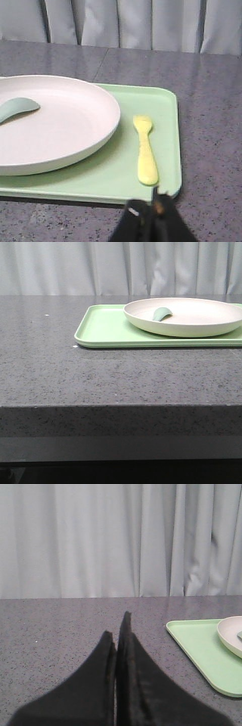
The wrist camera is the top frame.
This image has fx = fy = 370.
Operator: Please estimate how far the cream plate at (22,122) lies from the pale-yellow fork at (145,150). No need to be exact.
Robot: 17 cm
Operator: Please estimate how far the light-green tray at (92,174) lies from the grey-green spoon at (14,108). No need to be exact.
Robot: 16 cm
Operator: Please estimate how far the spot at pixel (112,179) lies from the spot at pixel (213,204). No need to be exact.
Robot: 11 cm
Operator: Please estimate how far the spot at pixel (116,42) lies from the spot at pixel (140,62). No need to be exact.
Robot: 11 cm
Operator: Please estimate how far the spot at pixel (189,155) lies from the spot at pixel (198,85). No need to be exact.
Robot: 22 cm
